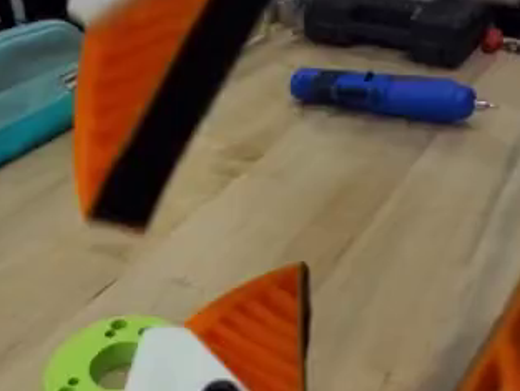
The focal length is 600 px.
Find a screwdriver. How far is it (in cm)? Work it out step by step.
Pixel: (386, 92)
Opposite edges: (289, 84), (477, 105)
Size in the image = √((477 - 289)² + (105 - 84)²) = 189 px
True size ≈ 20.9 cm
Depth = focal length × true size / size in the image = 600 × 20.9 / 189 = 66.3 cm
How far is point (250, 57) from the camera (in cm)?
82.6
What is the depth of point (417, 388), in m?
0.373
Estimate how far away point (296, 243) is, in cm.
48.8
